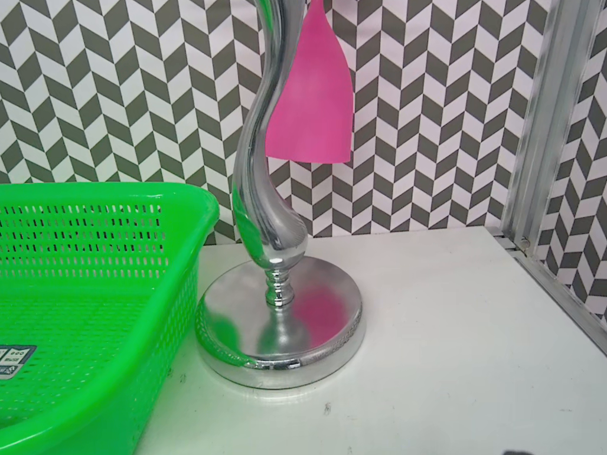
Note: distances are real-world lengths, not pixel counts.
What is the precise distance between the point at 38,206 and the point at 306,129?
0.872 ft

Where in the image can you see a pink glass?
(310, 100)

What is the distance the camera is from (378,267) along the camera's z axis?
0.436 m

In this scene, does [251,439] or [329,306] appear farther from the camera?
[329,306]

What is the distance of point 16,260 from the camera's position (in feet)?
1.240

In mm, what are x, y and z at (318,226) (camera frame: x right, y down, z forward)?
(17, 0, 508)

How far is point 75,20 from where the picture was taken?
37.3 centimetres

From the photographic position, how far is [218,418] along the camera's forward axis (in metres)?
0.275

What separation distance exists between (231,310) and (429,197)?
11.56 inches

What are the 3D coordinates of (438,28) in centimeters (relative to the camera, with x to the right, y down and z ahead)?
(13.3, -18.8, 42.3)

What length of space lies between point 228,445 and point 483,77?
0.421m

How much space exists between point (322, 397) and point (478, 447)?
102mm

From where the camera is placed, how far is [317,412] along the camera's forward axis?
0.283 meters

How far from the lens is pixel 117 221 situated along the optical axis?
14.41 inches

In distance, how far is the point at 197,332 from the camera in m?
0.323

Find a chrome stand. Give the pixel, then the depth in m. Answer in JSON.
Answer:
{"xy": [255, 143], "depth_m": 0.278}

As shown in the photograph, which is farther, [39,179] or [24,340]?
[39,179]

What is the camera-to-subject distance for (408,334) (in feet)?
1.153
